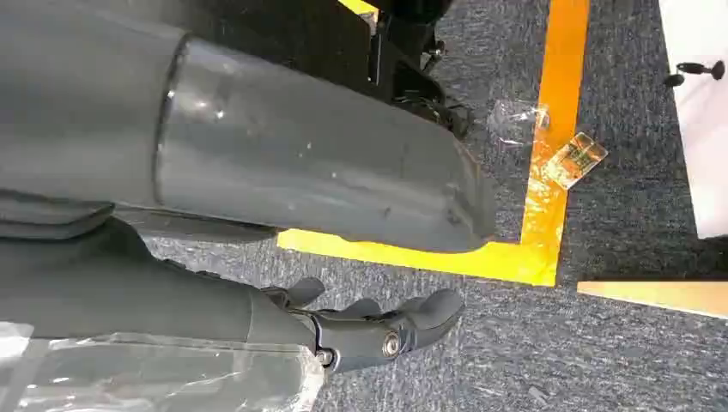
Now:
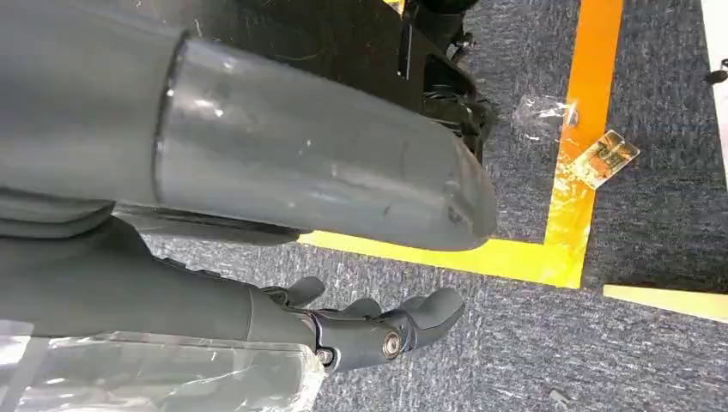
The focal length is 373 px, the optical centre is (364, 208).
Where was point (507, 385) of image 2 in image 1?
[488, 383]
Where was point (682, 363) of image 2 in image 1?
[653, 355]
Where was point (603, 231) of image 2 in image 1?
[575, 230]
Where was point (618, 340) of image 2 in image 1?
[592, 335]
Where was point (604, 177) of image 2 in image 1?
[576, 177]
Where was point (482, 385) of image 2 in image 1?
[464, 384]
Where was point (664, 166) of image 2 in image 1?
[630, 166]
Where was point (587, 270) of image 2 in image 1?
[561, 268]
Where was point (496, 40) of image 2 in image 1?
[471, 47]
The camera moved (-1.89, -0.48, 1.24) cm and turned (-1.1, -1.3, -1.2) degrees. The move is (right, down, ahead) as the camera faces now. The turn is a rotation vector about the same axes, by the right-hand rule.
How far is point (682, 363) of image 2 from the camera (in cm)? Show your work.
Match in image 1: (653, 355)
Lens distortion: small
Corrected for the turn = (653, 355) rotated by (1.1, 1.3, 1.2) degrees = (661, 355)
Parallax in x = 661 - 682 = -21 px
Pixels from centre = 661 - 364 = 297 px
Depth = (focal length * move right - pixels from centre * move ahead) / parallax = (373 * (-1.89) - 297 * 1.24) / (-21) = (-704.97 - 368.28) / (-21) = -1073.25 / (-21) = 51.1 cm
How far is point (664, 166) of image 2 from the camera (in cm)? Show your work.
Match in image 1: (630, 166)
Lens distortion: small
Corrected for the turn = (630, 166) rotated by (1.1, 1.3, 1.2) degrees = (645, 164)
Parallax in x = 645 - 664 = -19 px
Pixels from centre = 645 - 364 = 281 px
Depth = (focal length * move right - pixels from centre * move ahead) / parallax = (373 * (-1.89) - 281 * 1.24) / (-19) = (-704.97 - 348.44) / (-19) = -1053.41 / (-19) = 55.4 cm
